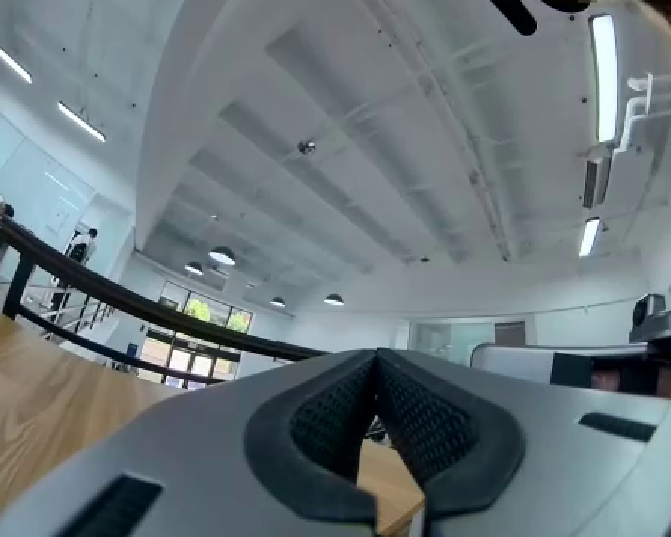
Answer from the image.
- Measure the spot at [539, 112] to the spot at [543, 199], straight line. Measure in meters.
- about 1.8 metres
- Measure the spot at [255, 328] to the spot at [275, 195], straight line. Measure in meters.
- about 4.8 metres
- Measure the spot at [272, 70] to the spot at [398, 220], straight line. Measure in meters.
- about 3.5 metres
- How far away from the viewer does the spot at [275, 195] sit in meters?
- about 4.6 metres
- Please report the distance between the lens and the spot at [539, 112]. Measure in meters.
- about 1.6 metres
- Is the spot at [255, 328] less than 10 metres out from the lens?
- yes
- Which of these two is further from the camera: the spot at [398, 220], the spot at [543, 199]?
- the spot at [398, 220]
